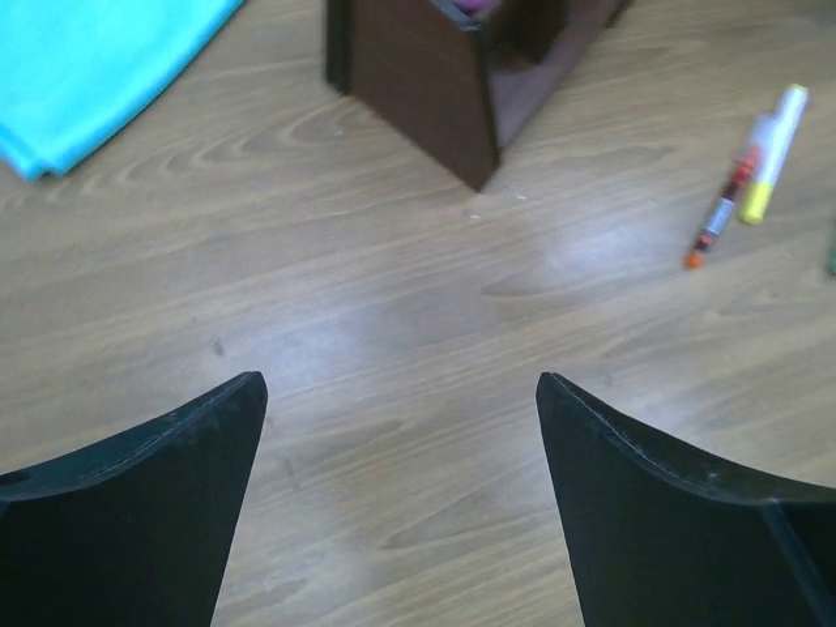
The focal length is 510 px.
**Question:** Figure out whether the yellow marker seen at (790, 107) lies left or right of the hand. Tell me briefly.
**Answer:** Right, I think.

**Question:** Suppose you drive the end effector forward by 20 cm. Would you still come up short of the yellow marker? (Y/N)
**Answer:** Y

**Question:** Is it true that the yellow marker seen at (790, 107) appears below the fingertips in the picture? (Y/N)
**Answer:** N.

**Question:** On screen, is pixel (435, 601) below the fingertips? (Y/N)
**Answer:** Y.

